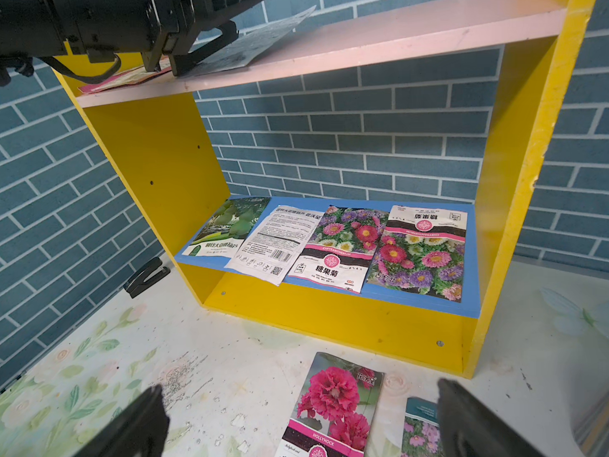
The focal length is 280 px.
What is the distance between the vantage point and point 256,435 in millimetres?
403

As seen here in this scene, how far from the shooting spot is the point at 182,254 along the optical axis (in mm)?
519

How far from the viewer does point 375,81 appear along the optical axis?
52.6cm

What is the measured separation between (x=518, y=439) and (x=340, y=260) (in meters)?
0.361

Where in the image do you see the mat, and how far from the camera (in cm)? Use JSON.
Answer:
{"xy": [106, 365], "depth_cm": 54.1}

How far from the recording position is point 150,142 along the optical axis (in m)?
0.458

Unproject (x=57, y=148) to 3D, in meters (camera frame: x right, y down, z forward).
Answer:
(-0.550, -0.166, 0.608)

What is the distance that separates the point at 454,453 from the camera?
0.266 ft

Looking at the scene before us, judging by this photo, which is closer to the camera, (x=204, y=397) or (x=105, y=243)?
(x=204, y=397)

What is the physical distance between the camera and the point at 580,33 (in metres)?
0.172

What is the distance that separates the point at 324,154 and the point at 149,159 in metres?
0.377

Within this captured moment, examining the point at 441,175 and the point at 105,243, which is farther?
the point at 105,243

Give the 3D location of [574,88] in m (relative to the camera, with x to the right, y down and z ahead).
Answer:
(0.367, -0.179, 0.403)

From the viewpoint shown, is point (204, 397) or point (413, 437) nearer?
point (413, 437)

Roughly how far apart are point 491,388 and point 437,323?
0.104m

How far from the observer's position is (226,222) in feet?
1.852

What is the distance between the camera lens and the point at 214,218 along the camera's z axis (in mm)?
585

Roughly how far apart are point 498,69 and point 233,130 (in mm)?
593
